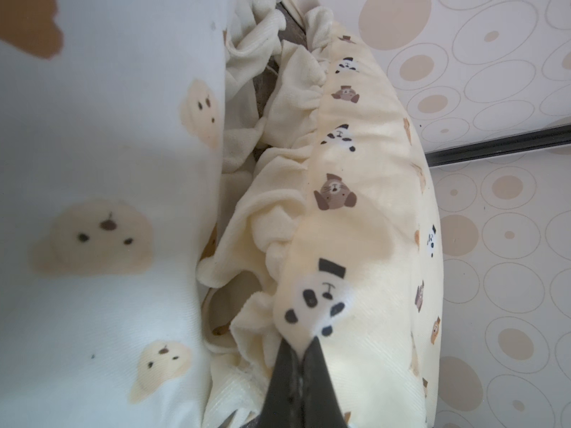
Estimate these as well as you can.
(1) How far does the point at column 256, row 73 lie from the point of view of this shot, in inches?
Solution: 7.9 inches
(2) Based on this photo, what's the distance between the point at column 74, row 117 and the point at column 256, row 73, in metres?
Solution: 0.149 metres
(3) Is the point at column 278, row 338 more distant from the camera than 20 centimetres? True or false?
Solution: false
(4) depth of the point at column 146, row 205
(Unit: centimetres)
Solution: 10.5 centimetres
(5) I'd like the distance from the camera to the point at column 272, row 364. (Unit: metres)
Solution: 0.089 metres
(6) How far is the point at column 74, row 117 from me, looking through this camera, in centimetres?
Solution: 8.2 centimetres
